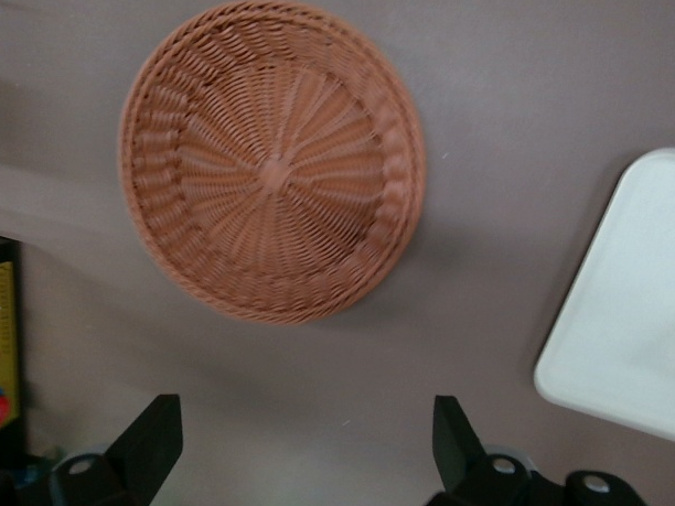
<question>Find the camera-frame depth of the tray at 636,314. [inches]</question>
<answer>16.4</answer>
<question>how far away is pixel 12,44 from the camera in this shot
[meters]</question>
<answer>0.471</answer>
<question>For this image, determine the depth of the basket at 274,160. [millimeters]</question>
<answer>442</answer>
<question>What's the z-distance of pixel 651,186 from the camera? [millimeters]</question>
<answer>385</answer>
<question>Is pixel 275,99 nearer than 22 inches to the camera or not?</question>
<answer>yes</answer>
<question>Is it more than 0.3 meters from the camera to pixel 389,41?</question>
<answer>yes</answer>
